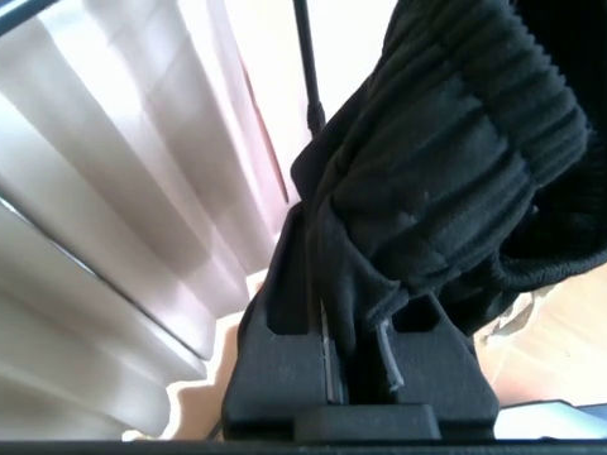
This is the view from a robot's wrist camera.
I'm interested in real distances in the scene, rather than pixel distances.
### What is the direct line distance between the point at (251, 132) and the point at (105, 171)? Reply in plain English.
About 0.432 m.

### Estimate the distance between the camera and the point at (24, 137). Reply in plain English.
I'd say 0.647 m.

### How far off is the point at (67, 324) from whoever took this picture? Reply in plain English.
The camera is 0.872 m from the point at (67, 324).

